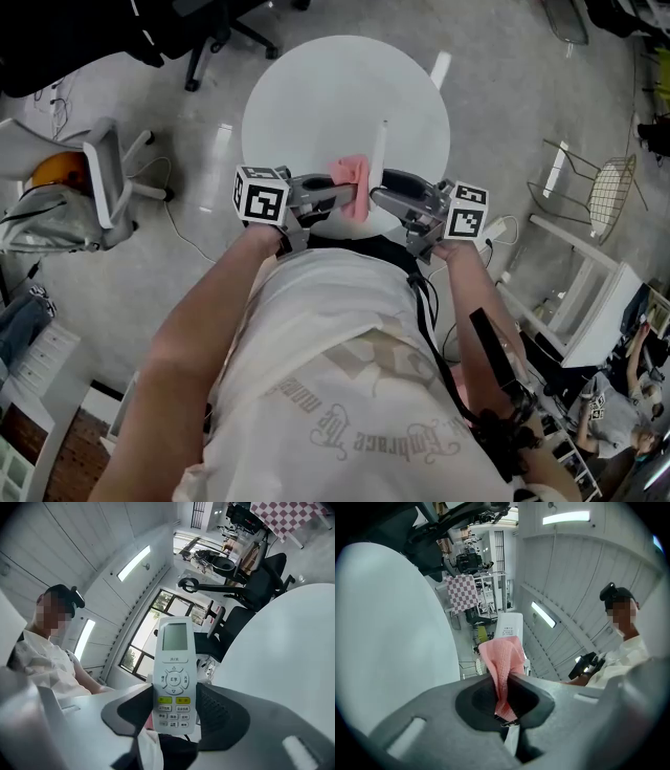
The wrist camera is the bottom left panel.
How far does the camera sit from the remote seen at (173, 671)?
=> 0.091 m
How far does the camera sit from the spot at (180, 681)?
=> 0.086 m
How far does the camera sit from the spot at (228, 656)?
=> 0.325 m
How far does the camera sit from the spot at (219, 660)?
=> 0.760 m
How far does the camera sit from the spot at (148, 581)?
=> 3.203 m
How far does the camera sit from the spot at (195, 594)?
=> 3.148 m
